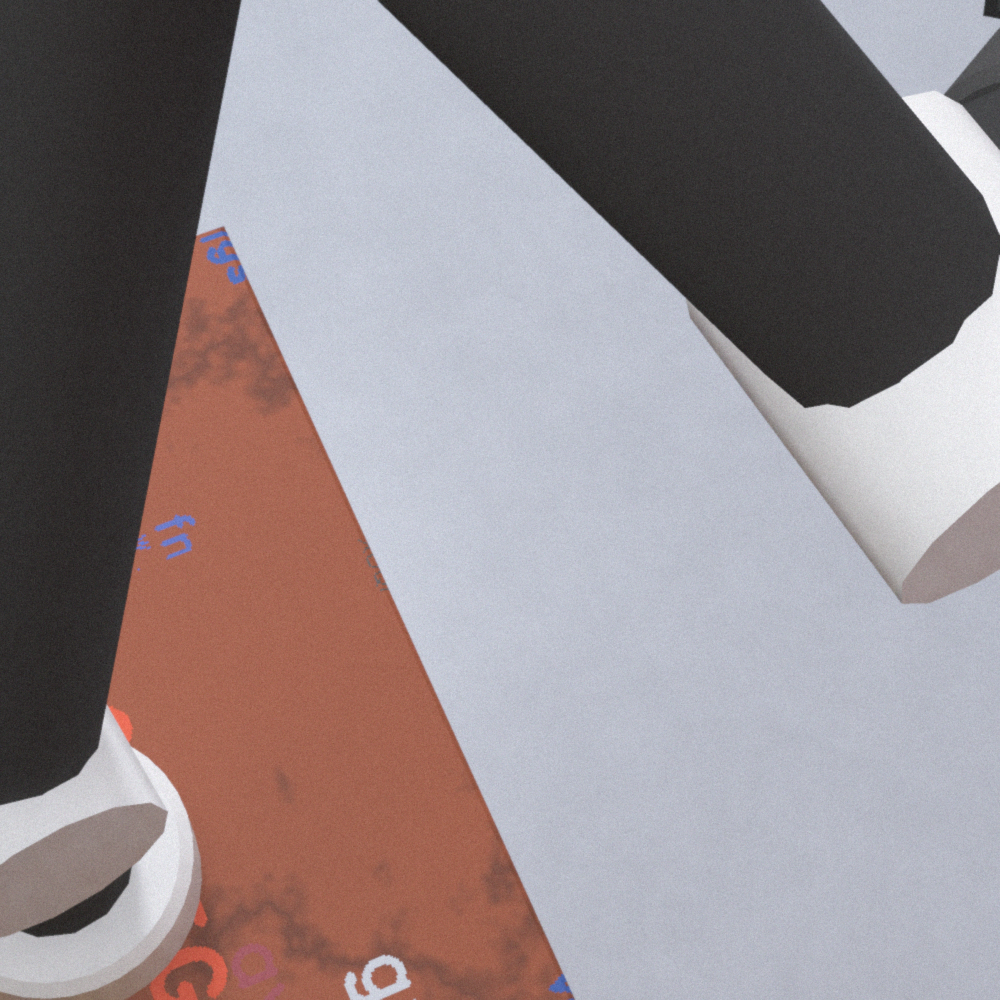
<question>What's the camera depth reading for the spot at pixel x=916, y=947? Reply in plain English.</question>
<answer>1.604 meters.</answer>
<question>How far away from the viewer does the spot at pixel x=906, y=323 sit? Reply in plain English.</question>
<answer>The camera is 0.384 meters from the spot at pixel x=906, y=323.</answer>
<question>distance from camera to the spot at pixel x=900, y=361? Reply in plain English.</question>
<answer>Somewhere near 0.389 meters.</answer>
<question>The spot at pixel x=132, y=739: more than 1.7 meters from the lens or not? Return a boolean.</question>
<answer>false</answer>
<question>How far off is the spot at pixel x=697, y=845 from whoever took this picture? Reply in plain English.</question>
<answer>I'd estimate 1.632 meters.</answer>
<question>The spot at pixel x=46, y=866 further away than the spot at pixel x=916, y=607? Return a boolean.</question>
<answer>false</answer>
